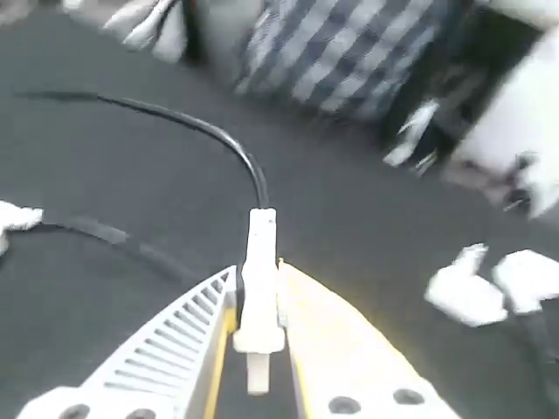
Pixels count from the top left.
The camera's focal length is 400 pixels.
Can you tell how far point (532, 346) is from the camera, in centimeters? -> 33.4cm.
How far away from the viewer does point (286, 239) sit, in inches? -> 13.6in.
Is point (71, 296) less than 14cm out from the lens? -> No.
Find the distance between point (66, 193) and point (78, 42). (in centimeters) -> 23.8cm.
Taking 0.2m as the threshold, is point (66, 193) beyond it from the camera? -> Yes.
